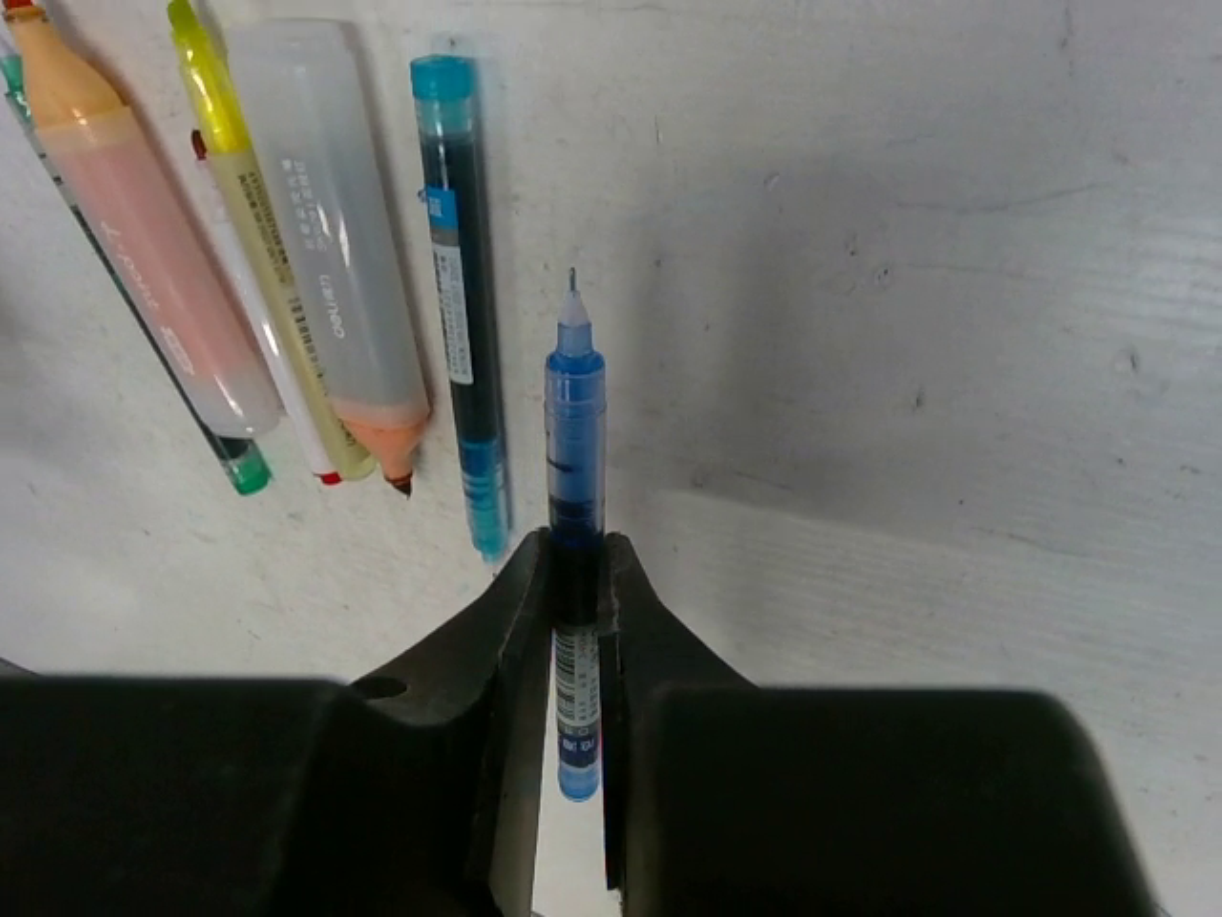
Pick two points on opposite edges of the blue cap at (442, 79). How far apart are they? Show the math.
Actual size ≈ 1.0 cm
Edges: (411, 79), (474, 79)
Size in the image = 474 − 411 = 63 px
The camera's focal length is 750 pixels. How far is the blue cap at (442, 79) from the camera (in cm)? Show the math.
Depth = focal length × actual size / size in the image = 750 × 1.0 / 63 = 11.9 cm
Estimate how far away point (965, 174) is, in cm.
10.4
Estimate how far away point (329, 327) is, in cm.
15.5
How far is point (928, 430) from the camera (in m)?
0.129
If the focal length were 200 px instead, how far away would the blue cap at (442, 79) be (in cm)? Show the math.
Depth = focal length × actual size / size in the image = 200 × 1.0 / 63 = 3.2 cm
